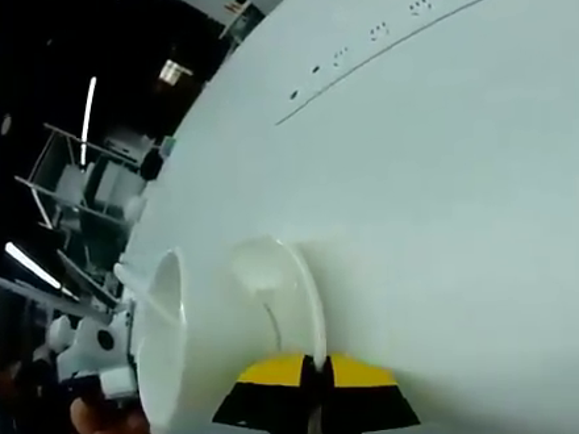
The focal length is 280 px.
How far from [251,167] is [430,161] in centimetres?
19.2

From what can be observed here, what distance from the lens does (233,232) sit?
258mm

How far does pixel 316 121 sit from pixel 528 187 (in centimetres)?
16.4

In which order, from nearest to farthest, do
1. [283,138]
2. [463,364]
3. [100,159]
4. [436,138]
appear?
1. [463,364]
2. [436,138]
3. [283,138]
4. [100,159]

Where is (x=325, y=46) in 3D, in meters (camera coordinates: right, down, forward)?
(0.035, -0.181, 0.254)

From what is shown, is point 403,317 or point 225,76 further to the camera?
point 225,76

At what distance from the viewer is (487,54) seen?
0.103 meters

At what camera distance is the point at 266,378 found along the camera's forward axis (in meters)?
0.088

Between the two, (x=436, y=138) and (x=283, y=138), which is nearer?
(x=436, y=138)

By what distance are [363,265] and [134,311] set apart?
0.729m

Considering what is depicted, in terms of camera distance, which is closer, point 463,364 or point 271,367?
point 463,364

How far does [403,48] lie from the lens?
16.0 centimetres

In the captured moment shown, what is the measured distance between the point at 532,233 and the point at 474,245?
0.025m

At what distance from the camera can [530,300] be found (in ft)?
0.212

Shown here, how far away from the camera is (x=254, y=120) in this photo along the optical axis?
324 mm

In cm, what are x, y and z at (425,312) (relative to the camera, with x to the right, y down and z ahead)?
(5.4, 3.8, 9.7)

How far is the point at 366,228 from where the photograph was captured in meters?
0.137

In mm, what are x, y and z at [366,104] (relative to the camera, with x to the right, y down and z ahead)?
(50, -76, 170)

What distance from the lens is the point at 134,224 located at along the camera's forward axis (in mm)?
1205

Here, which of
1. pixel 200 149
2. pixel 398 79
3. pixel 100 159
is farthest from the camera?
pixel 100 159

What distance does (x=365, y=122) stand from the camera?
0.165m

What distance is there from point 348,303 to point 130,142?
19.231ft

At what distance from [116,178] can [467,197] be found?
2.780 metres
